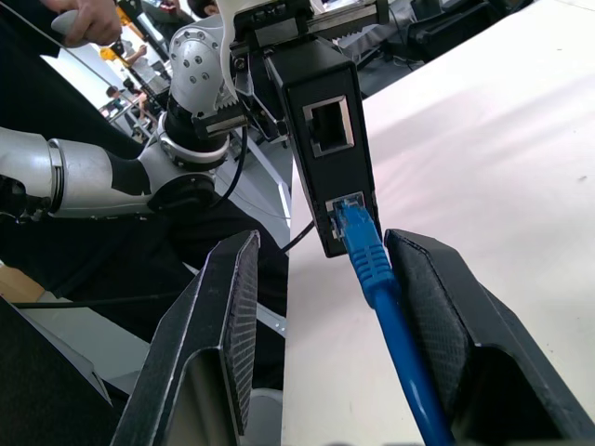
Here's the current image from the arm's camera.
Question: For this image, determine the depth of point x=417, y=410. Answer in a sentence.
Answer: From where the picture was taken, point x=417, y=410 is about 2.6 inches away.

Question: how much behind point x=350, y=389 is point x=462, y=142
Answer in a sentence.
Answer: Depth-wise, point x=462, y=142 exceeds point x=350, y=389 by 4.3 inches.

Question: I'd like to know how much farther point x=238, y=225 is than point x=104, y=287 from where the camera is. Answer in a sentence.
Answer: With point x=104, y=287 set to zero depth, point x=238, y=225 sits at 7.2 inches.

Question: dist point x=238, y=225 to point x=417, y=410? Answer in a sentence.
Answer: Point x=238, y=225 and point x=417, y=410 are 33.0 inches apart.

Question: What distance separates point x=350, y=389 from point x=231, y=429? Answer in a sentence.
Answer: A string stretched from point x=350, y=389 to point x=231, y=429 would measure 7.4 inches.

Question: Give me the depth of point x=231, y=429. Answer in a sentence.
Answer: The photo places point x=231, y=429 at a depth of 2.6 inches.

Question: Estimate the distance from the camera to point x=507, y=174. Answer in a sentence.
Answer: Looking through the camera, point x=507, y=174 is about 11.1 inches away.

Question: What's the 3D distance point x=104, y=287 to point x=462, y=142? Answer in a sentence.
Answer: The segment joining point x=104, y=287 and point x=462, y=142 has a length of 26.4 inches.

